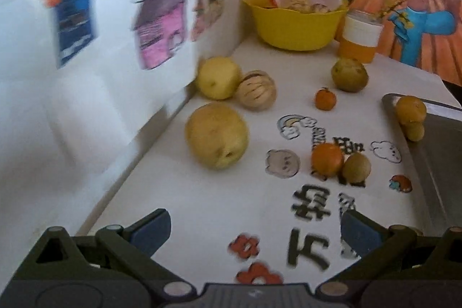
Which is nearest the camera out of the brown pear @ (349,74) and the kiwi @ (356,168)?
The kiwi.
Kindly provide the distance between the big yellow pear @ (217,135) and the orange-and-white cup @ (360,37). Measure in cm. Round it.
About 40 cm.
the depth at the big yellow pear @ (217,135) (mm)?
About 211 mm.
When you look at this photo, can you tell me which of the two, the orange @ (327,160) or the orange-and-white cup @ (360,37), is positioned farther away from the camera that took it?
The orange-and-white cup.
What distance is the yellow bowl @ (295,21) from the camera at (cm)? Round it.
About 43 cm.
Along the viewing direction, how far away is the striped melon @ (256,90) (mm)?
About 298 mm.
